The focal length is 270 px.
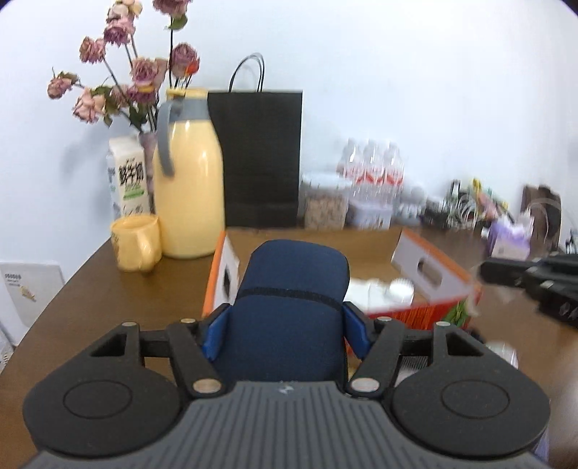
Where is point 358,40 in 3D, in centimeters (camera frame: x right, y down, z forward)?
(19.8, -56.4, 58.5)

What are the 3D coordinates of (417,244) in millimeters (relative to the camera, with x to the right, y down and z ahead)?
(224, 5, 429)

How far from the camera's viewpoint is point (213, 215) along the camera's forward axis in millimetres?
492

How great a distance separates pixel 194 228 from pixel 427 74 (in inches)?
31.59

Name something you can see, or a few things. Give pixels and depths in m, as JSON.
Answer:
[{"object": "yellow thermos jug", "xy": [188, 188], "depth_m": 0.443}, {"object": "red cardboard box", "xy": [434, 310], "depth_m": 0.262}, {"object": "dark blue soft case", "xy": [293, 296], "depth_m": 0.132}]

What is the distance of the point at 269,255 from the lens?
154 mm

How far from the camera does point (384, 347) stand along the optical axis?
0.256 feet

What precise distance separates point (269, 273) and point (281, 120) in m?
0.497

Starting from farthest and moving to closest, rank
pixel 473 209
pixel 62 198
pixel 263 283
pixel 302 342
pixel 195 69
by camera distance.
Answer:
1. pixel 473 209
2. pixel 62 198
3. pixel 195 69
4. pixel 263 283
5. pixel 302 342

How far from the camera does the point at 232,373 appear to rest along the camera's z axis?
0.351 feet

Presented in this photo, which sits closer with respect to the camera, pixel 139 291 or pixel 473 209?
pixel 139 291

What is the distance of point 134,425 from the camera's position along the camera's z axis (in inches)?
1.56

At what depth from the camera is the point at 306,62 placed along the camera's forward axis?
23.66 inches

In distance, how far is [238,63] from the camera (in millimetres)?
579

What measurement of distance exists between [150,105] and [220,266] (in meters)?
0.406

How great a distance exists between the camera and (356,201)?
682 mm

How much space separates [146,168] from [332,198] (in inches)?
16.87
